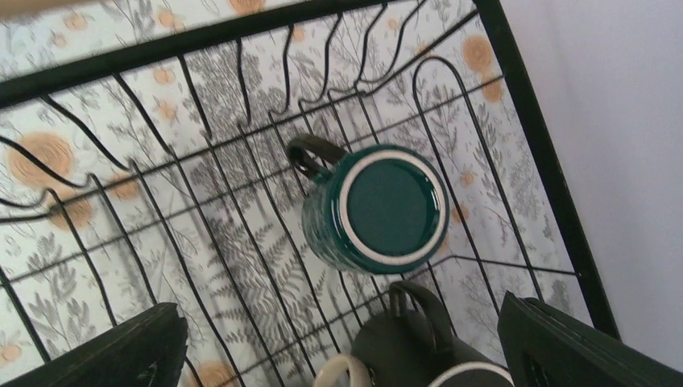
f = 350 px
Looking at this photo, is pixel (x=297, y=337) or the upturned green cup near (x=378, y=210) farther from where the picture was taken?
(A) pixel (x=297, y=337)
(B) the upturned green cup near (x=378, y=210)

A

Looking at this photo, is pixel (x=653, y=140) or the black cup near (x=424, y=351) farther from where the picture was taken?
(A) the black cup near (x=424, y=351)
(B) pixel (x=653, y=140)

B

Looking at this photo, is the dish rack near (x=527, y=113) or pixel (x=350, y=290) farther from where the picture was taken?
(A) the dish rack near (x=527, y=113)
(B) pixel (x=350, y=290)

B

